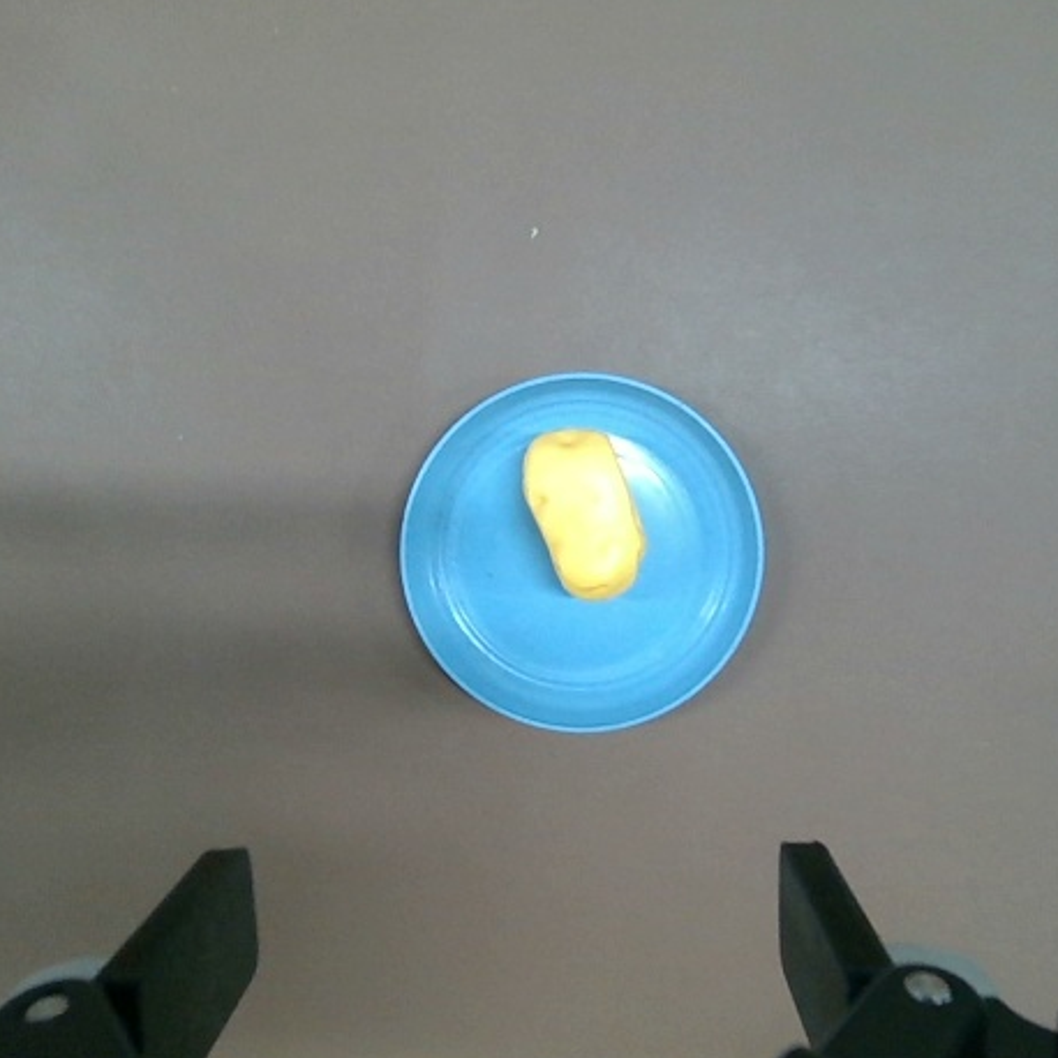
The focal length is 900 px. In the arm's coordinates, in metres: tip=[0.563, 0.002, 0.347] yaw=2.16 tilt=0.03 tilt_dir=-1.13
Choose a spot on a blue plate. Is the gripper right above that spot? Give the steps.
Blue plate: at (562, 661)
Going straight down, the gripper lands at: (569, 588)
Offset right in the image ≈ -0.005 m
Offset up in the image ≈ -0.049 m
Image right, in the arm's axes = (cos(yaw), sin(yaw)) = (cos(2.16), sin(2.16)) = (-0.556, 0.831)
Image up, in the arm's axes = (-sin(yaw), cos(yaw)) = (-0.831, -0.556)
Move = offset right × image right + offset up × image up = -0.005 × (-0.556, 0.831) + (-0.049) × (-0.831, -0.556) = (0.043, 0.023) m
Target = tip + move = (0.563, 0.002) + (0.043, 0.023) = (0.606, 0.025) m
Distance to move = √(0.043² + 0.023²) = 0.049 m
Lined up (within 0.02 m)? 0.049 ≥ 0.02, so no
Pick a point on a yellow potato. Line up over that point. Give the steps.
Yellow potato: at (578, 497)
Going straight down, the gripper lands at: (569, 588)
Offset right in the image ≈ 0.005 m
Offset up in the image ≈ 0.047 m
Image right, in the arm's axes = (cos(yaw), sin(yaw)) = (cos(2.16), sin(2.16)) = (-0.556, 0.831)
Image up, in the arm's axes = (-sin(yaw), cos(yaw)) = (-0.831, -0.556)
Move = offset right × image right + offset up × image up = 0.005 × (-0.556, 0.831) + 0.047 × (-0.831, -0.556) = (-0.042, -0.022) m
Target = tip + move = (0.563, 0.002) + (-0.042, -0.022) = (0.521, -0.020) m
Distance to move = √((-0.042)² + (-0.022)²) = 0.047 m
Lined up already (within 0.02 m)? 0.047 ≥ 0.02, so no
